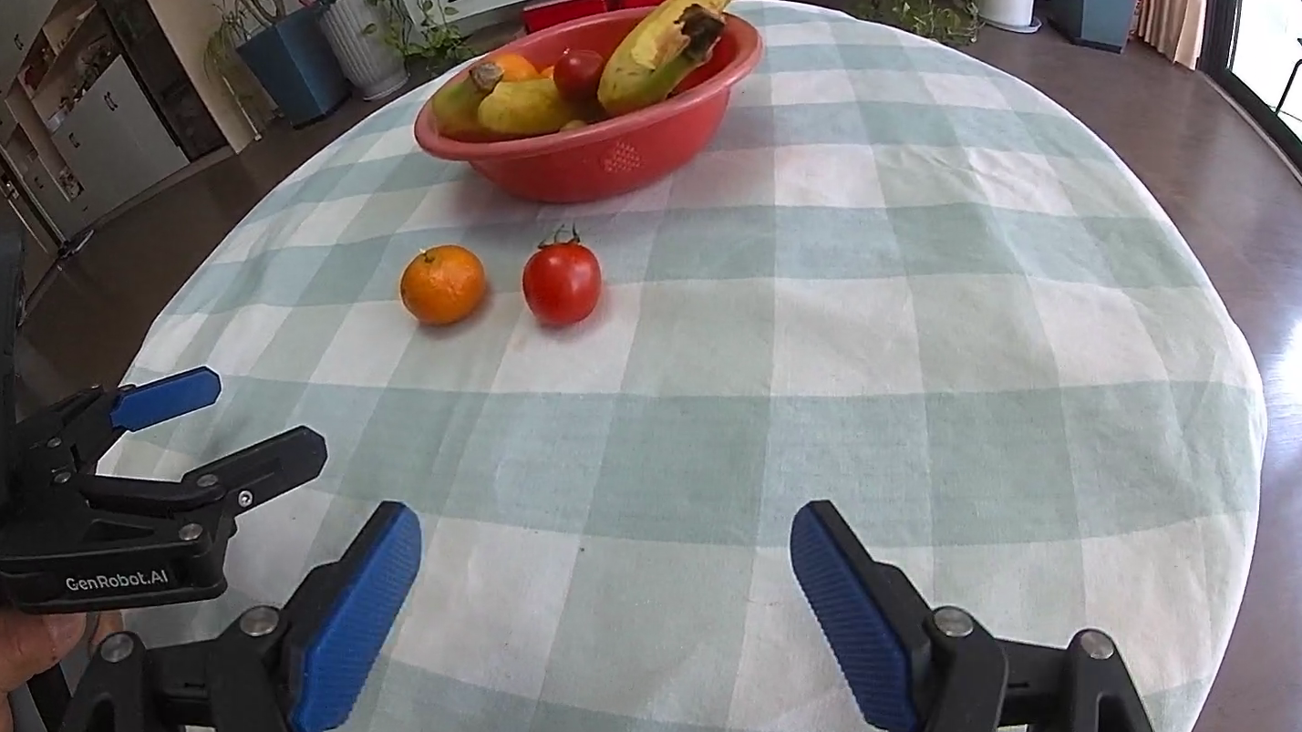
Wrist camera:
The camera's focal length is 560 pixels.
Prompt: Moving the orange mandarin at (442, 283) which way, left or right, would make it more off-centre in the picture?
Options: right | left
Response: left

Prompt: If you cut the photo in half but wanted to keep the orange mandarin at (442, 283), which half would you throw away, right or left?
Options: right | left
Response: right

